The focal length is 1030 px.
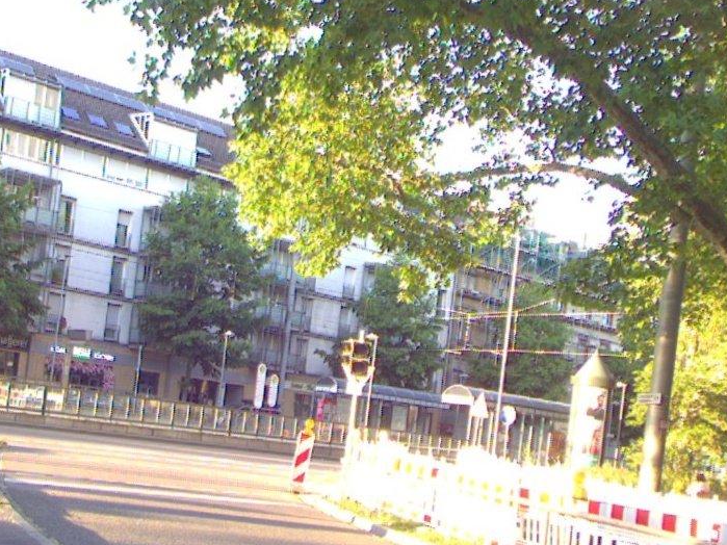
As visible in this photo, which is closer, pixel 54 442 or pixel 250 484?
pixel 250 484

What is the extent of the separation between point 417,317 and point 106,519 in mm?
59097

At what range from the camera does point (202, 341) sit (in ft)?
187

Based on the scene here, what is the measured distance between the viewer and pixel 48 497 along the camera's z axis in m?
12.9

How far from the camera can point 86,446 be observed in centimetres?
2622

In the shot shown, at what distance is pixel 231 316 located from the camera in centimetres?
5919

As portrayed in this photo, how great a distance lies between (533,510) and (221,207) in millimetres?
55432

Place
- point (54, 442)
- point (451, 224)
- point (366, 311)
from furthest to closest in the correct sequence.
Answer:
point (366, 311) → point (54, 442) → point (451, 224)

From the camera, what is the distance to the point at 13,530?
355 inches

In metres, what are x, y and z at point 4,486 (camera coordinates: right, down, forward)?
(-4.94, 2.80, 13.46)

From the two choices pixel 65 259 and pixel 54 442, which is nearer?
pixel 54 442

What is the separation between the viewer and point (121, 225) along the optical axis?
62.3 meters

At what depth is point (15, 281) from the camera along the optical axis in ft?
164

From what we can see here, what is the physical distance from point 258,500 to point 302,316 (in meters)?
51.6

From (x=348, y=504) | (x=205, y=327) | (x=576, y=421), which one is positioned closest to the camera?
(x=348, y=504)

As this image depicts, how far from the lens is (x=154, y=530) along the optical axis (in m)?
11.4

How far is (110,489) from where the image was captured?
51.1 ft

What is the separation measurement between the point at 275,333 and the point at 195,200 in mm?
12365

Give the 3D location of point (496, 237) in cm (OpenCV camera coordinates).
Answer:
(296, -70, 2432)

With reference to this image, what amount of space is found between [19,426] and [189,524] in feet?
63.8

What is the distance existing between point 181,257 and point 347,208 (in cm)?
3786

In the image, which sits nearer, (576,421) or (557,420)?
(576,421)

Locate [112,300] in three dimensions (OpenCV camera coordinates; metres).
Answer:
(-15.24, 1.54, 61.30)
